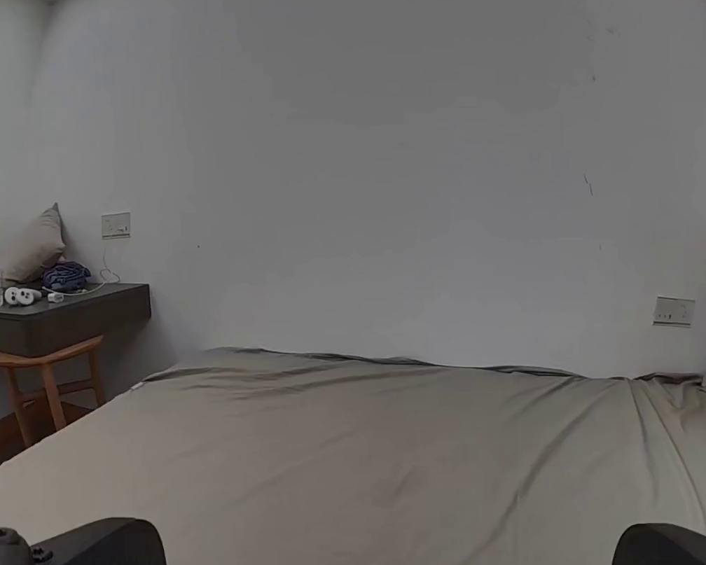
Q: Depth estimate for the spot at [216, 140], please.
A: 139.5 cm
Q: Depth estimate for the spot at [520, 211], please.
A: 119.9 cm
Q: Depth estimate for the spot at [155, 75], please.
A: 142.3 cm
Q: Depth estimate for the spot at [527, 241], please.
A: 120.5 cm
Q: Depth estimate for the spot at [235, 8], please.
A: 131.9 cm
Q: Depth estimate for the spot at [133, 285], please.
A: 147.6 cm
